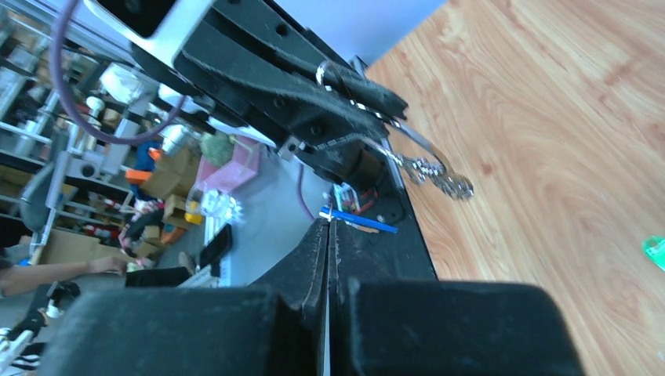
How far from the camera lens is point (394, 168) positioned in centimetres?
54.3

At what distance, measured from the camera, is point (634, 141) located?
1.112 feet

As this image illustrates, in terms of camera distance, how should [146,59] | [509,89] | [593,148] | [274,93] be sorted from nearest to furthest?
[274,93] < [146,59] < [593,148] < [509,89]

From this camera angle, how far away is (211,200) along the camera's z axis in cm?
85.1

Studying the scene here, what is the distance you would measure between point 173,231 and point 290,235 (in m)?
2.87

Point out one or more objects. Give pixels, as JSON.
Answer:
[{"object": "blue tag", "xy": [359, 222]}, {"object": "chain", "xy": [437, 175]}]

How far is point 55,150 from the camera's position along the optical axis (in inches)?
20.15

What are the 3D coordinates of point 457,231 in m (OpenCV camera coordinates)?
(0.167, 0.059, 0.436)

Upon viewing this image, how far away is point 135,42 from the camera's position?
0.20 metres

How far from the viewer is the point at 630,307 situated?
0.30 metres

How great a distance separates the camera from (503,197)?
16.13 inches

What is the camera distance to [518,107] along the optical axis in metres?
0.44

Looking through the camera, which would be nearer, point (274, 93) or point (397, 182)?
point (274, 93)

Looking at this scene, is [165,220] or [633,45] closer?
[633,45]

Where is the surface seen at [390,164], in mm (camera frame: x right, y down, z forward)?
(101, -35, 549)

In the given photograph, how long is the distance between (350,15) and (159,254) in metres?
3.32

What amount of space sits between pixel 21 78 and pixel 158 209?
1.93m

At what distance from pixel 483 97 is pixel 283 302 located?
51.4 centimetres
